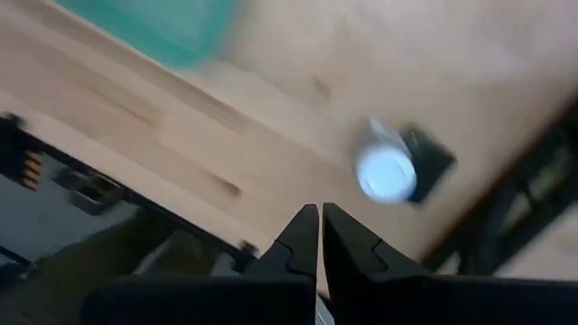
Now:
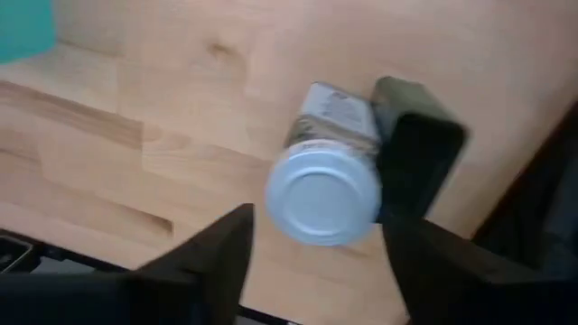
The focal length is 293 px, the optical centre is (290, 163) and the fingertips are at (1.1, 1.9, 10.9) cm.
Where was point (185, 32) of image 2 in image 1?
[301, 69]
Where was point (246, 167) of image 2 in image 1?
[312, 162]
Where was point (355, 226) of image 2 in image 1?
[401, 195]
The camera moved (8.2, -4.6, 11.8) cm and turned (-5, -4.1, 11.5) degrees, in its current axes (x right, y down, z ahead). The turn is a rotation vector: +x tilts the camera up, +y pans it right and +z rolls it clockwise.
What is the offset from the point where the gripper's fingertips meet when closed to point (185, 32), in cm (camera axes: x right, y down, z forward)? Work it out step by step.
Same point in image 1: (301, 69)
Lens distortion: small
Corrected for the turn = (301, 69) rotated by (5, 4.1, -11.5) degrees = (300, 37)
Disparity in x = 300 - 185 = 115 px
Pixels from centre = 300 - 290 = 10 px
Depth = (focal length * move right - pixels from centre * move ahead) / disparity = (293 * 8.2 - 10 * 11.8) / 115 = (2402.6 - 118) / 115 = 2284.6 / 115 = 19.9 cm
Right of the camera = (x - centre x) * depth / focal length = (185 - 290) * 19.9 / 293 = -7.1 cm
Down from the camera = (y - centre y) * depth / focal length = (32 - 163) * 19.9 / 293 = -8.9 cm
From the fingertips = (right, down, depth) - fingertips = (-7.1, -8.9, 19.9) - (1.1, 1.9, 10.9) = (-8.2, -10.8, 9.0) cm
Would the fingertips close on that exact spot? no
